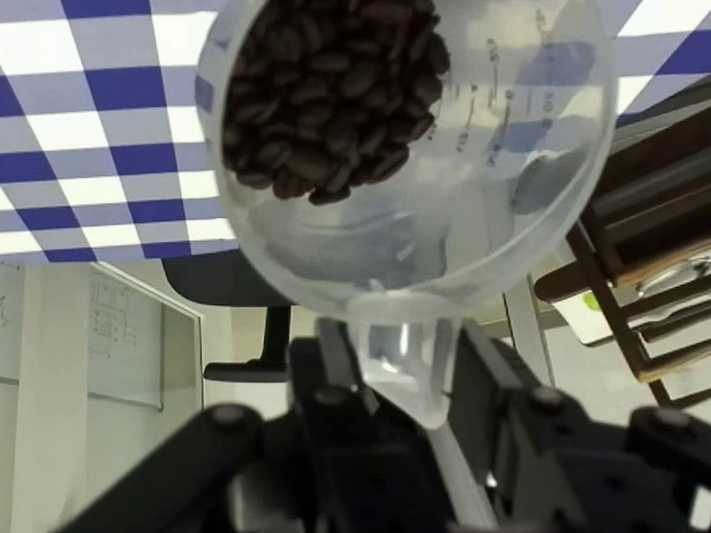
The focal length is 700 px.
> For this image, determine the depth of the point at <143, 518>.
The point at <143, 518> sits about 0.093 m away.
> The point at <109, 253> or the point at <688, 243>, farther from camera?
The point at <688, 243> is the farther one.
> which one closer to camera, the point at <634, 180> or the point at <362, 48>?
Going with the point at <362, 48>.
> How far do you reckon the point at <362, 48> is from the point at <644, 234>?
I'd say 1.179 m.
> Depth-wise, how much farther is the point at <644, 234> than the point at <6, 13>?
Looks like 0.942 m.
